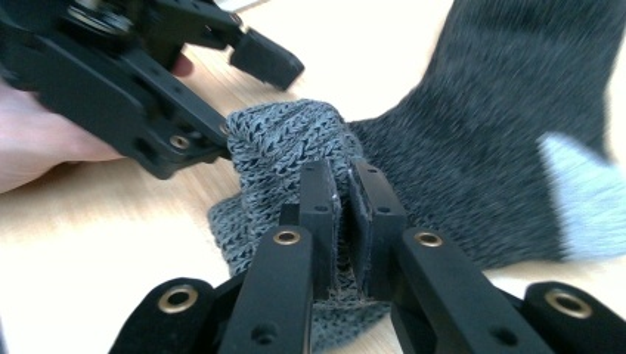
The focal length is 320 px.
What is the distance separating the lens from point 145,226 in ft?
0.523

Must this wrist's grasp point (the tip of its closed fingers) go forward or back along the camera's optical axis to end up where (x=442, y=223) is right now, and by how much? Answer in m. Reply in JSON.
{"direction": "forward", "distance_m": 0.037}

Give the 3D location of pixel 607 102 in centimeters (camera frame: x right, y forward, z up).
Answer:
(17.5, 18.9, 4.4)

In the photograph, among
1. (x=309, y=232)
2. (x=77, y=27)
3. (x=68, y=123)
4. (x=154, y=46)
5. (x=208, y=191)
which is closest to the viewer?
(x=309, y=232)

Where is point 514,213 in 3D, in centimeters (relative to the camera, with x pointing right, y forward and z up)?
(9.6, 15.1, -1.7)

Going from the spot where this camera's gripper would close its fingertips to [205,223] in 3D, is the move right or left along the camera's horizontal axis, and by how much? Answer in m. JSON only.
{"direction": "left", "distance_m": 0.062}

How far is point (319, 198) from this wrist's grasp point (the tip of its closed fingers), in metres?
0.031

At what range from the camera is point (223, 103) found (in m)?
0.204

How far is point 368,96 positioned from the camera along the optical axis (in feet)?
0.672

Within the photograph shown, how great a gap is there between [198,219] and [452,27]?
0.661 ft

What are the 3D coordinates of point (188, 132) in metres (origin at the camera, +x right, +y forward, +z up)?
(-0.049, 0.127, 0.018)

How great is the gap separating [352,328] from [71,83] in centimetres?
12.8

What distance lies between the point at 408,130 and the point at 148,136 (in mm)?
133

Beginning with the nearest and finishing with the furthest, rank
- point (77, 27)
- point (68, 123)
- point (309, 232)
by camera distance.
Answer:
point (309, 232), point (77, 27), point (68, 123)

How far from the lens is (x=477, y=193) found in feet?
0.528

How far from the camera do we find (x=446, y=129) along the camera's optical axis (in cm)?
18.0

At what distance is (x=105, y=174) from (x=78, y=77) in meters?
0.085

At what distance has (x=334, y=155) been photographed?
109mm

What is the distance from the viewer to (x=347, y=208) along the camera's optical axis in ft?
0.316

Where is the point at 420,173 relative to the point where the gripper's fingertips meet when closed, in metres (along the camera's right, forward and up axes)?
(0.048, 0.056, 0.008)

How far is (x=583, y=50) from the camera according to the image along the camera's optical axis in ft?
0.644

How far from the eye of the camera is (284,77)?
19.0cm

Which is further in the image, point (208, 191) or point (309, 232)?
point (208, 191)

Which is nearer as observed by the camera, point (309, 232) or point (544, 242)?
point (309, 232)

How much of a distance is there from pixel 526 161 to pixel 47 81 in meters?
0.213

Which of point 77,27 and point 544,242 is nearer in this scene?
point 77,27

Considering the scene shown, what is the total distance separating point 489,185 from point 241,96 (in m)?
0.154
